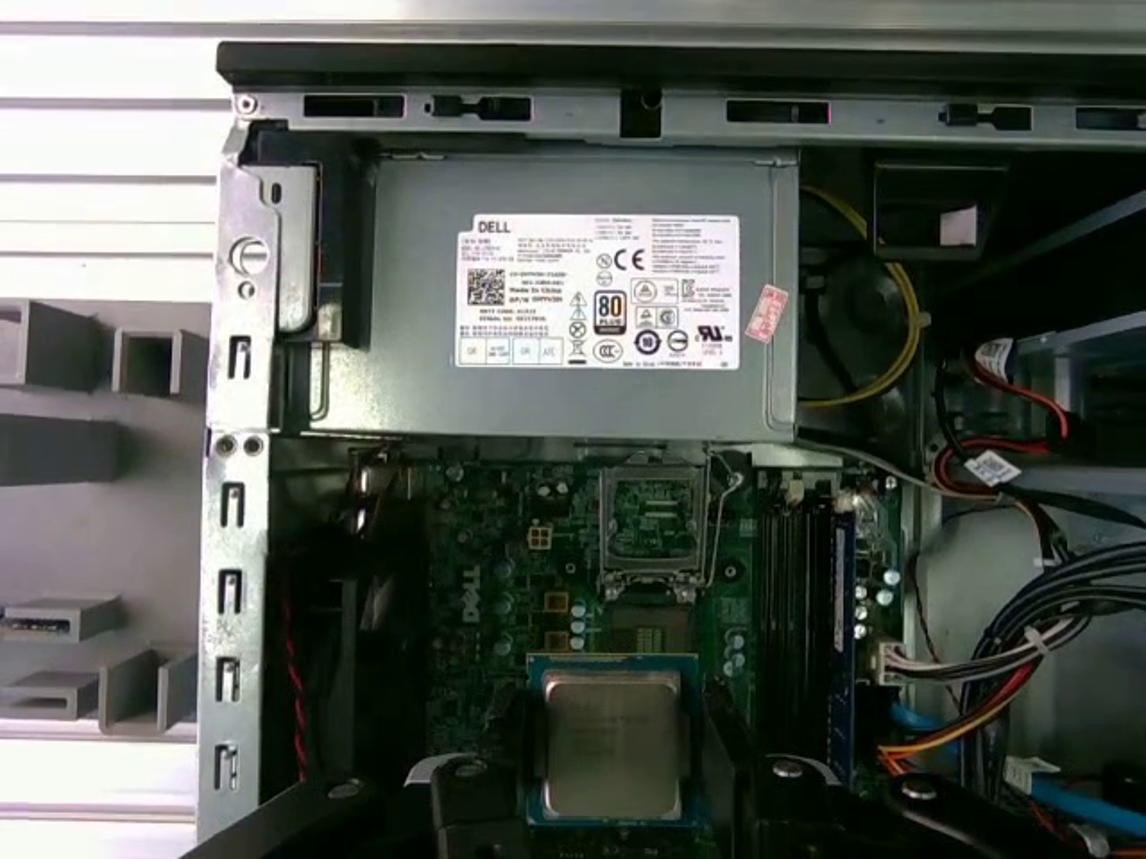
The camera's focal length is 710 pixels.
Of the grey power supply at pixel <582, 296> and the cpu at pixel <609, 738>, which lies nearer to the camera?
The cpu is closest.
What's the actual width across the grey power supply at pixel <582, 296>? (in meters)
Approximately 0.105 m.
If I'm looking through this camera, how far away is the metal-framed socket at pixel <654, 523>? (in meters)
The camera is 0.332 m from the metal-framed socket at pixel <654, 523>.
